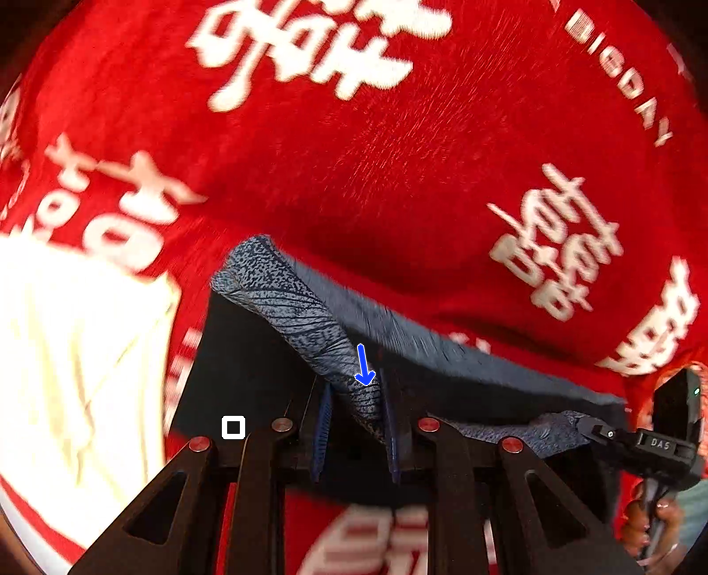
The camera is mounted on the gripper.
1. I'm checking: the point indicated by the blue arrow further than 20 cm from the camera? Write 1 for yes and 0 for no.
0
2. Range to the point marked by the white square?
Roughly 17 cm.
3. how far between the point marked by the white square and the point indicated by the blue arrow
12 cm
